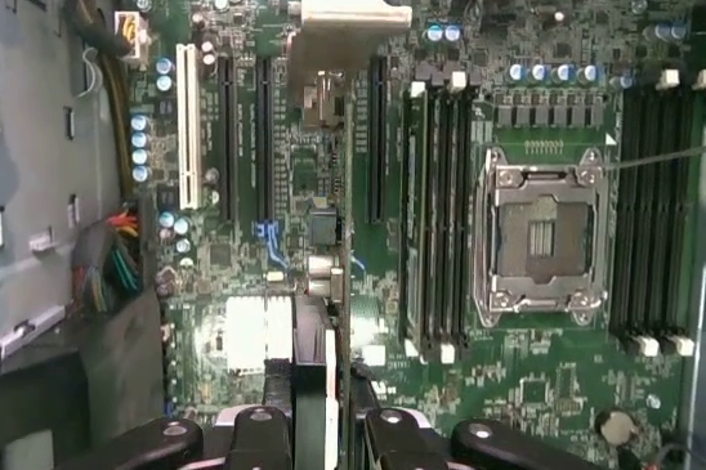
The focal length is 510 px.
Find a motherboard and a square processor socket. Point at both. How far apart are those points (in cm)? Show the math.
Motherboard: at (521, 280), depth: about 28.6 cm
Square processor socket: at (539, 213), depth: about 28.4 cm
Difference across the image: about 3.9 cm
Depth difference = 28.6 - 28.4 = 0.2 cm
Straight-line distance = sqrt(difference across the image^2 + depth difference^2) = sqrt(3.9^2 + 0.2^2) = 3.9 cm
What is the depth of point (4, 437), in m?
0.15
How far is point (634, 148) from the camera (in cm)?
28.1
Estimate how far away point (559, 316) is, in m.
0.29
